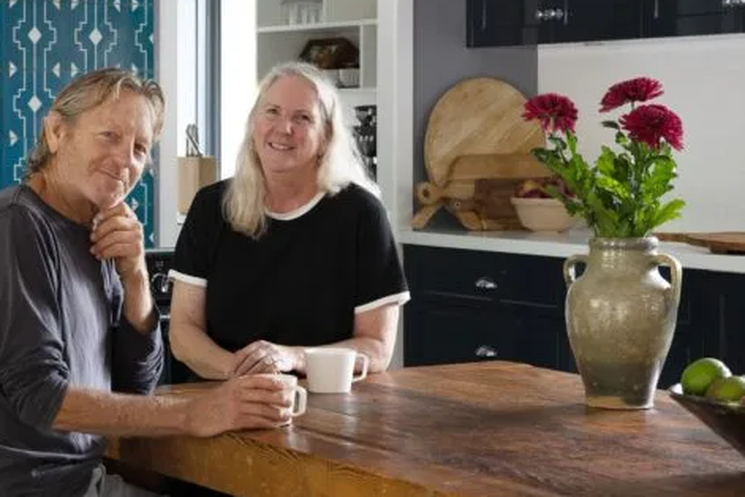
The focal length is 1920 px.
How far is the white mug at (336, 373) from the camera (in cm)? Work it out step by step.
Edge pixels: (304, 370), (368, 370)
Actual span ≈ 11.4 cm
Span in pixels = 368 − 304 = 64 px
Depth = focal length × actual span / span in pixels = 1920 × 11.4 / 64 = 342.0 cm
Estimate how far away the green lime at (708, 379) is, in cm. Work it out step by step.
Edge pixels: (681, 391), (722, 361)
Actual span ≈ 6.8 cm
Span in pixels = √((722 − 681)² + (391 − 361)²) = 51 px
Depth = focal length × actual span / span in pixels = 1920 × 6.8 / 51 = 256.0 cm
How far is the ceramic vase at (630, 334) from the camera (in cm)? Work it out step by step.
Edge pixels: (623, 238), (623, 411)
Actual span ≈ 28.9 cm
Span in pixels = 411 − 238 = 173 px
Depth = focal length × actual span / span in pixels = 1920 × 28.9 / 173 = 320.7 cm
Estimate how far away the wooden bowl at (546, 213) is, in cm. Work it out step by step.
Edge pixels: (515, 213), (572, 217)
Actual span ≈ 19.5 cm
Span in pixels = √((572 − 515)² + (217 − 213)²) = 57 px
Depth = focal length × actual span / span in pixels = 1920 × 19.5 / 57 = 656.8 cm
